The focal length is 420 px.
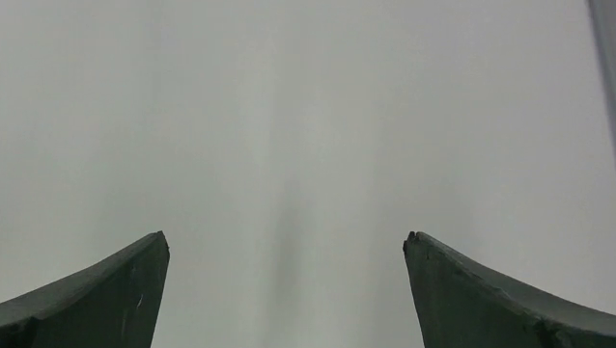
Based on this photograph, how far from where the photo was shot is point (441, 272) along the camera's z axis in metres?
0.12

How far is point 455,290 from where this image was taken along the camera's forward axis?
10.6 cm

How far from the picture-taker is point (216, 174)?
33.8 cm

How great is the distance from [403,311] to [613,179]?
0.839 ft

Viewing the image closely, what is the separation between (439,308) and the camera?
11.6cm

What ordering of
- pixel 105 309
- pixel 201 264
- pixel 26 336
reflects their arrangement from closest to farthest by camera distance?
pixel 26 336 → pixel 105 309 → pixel 201 264

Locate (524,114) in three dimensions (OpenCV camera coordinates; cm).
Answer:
(21.1, -5.8, 41.8)

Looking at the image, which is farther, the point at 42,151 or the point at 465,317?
the point at 42,151

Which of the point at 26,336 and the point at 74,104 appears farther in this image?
the point at 74,104

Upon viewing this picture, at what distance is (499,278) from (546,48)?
0.44 meters

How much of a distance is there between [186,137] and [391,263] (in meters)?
0.20

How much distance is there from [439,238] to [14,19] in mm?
413

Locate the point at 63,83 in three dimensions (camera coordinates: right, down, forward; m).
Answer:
(-0.204, -0.076, 0.342)

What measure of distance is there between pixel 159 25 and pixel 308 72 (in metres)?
0.14

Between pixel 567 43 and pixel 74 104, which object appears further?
pixel 567 43

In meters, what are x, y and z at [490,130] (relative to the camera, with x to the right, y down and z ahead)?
(0.172, -0.041, 0.403)

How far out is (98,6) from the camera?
37.4 centimetres

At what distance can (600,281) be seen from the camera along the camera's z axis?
365 mm

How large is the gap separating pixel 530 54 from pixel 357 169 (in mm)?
240

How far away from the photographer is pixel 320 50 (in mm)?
401

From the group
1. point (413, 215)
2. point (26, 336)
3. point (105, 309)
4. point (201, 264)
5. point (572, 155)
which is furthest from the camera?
point (572, 155)

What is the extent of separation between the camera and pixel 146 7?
1.256ft

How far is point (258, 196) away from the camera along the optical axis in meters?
0.34
